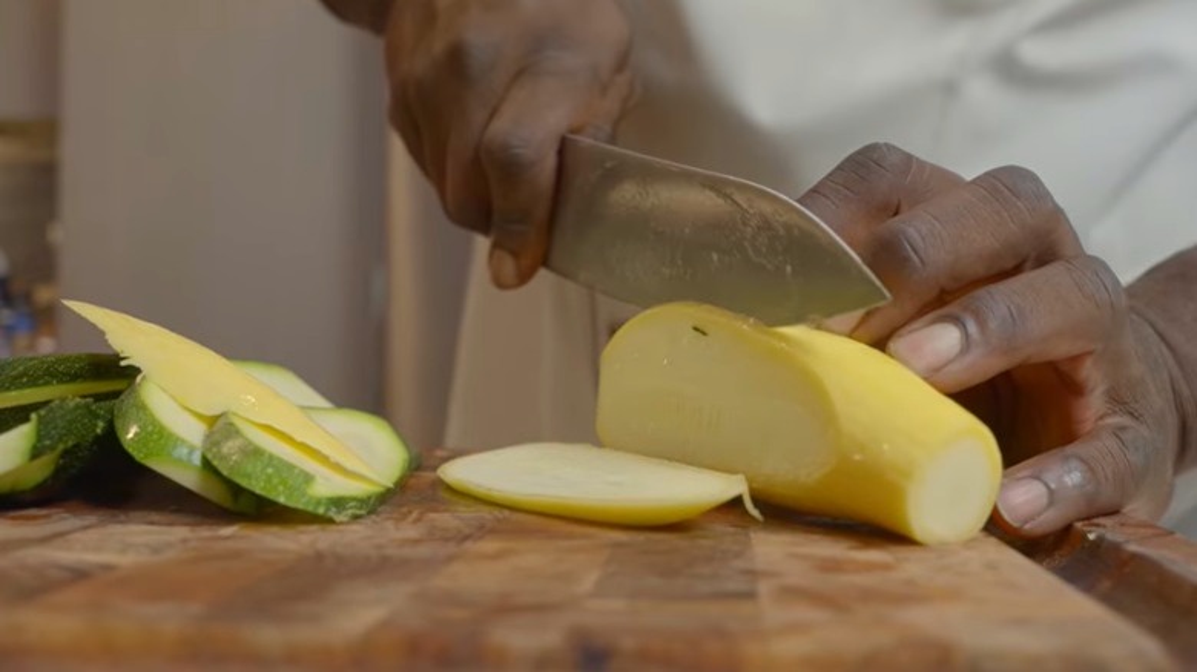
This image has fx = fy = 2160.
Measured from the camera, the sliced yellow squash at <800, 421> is 61.4 cm away.
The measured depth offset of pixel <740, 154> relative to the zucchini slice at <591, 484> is 22.3 cm.
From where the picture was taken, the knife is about 67.5 cm away.
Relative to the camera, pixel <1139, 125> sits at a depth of 83.5 cm.
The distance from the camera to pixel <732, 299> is 65.9 cm.
